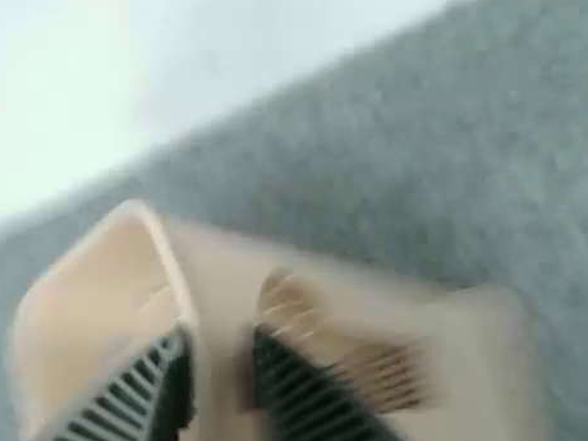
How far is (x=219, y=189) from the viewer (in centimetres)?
32.5

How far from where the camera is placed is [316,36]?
33.3 cm

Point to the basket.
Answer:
(99, 293)

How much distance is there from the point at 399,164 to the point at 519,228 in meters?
0.067

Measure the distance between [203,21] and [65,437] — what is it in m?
0.259

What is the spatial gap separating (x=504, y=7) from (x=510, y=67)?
0.130 ft

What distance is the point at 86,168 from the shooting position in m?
0.335

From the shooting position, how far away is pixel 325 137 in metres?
0.326

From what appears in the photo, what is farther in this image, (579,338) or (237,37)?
(237,37)

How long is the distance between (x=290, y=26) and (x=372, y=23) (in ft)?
0.163

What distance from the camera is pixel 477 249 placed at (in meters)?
0.285

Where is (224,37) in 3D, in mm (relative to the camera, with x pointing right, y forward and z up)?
(-38, 315, 98)

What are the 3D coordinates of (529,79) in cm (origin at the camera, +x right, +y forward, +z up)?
(12.2, 31.6, 7.2)

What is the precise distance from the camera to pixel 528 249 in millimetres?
281

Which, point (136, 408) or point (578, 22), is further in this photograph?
point (578, 22)

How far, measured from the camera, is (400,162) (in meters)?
0.311

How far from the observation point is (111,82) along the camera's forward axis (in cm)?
31.2

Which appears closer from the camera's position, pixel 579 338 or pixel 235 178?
pixel 579 338
